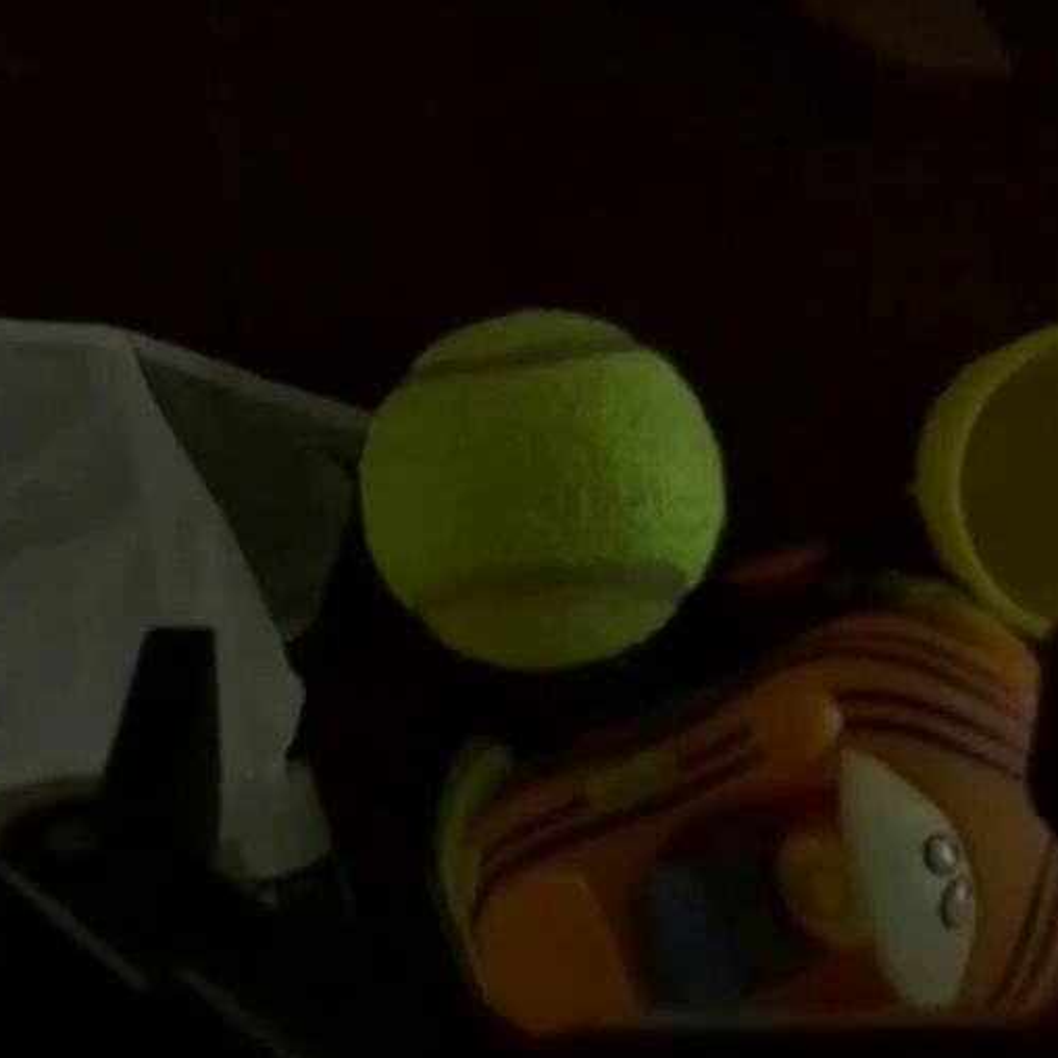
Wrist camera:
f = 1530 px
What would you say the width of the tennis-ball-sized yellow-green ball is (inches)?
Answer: roughly 2.4 in
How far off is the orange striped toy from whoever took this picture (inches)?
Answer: roughly 10.4 in
